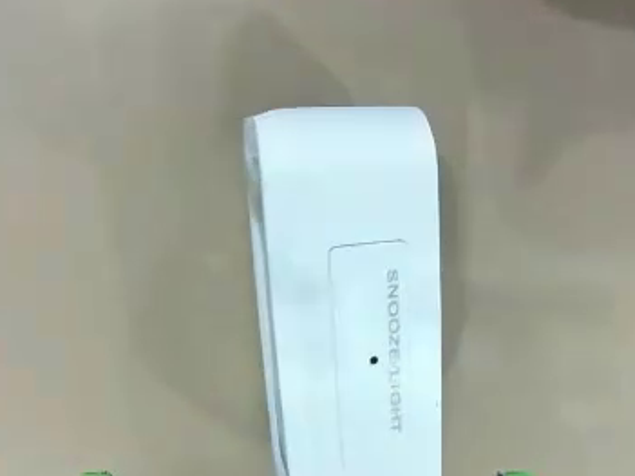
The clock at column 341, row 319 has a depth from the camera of 16.8 centimetres.
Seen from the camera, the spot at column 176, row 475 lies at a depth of 24.8 centimetres.
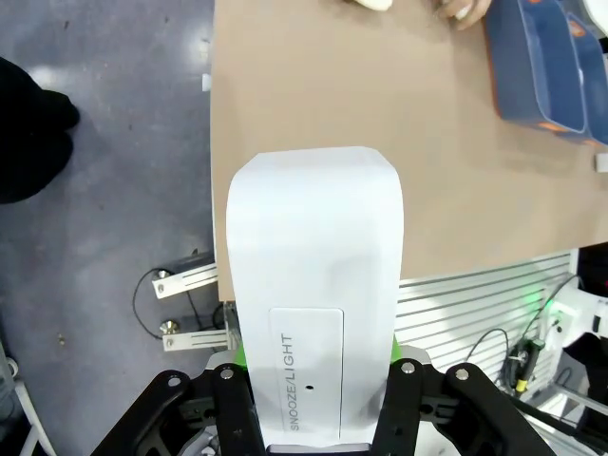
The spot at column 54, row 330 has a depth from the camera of 106.4 centimetres.
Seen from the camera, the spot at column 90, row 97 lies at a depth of 101.5 centimetres.
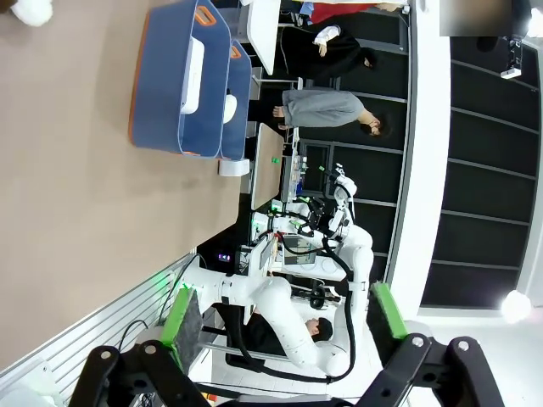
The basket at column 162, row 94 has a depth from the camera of 42.2 centimetres.
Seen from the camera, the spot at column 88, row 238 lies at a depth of 37.7 centimetres.
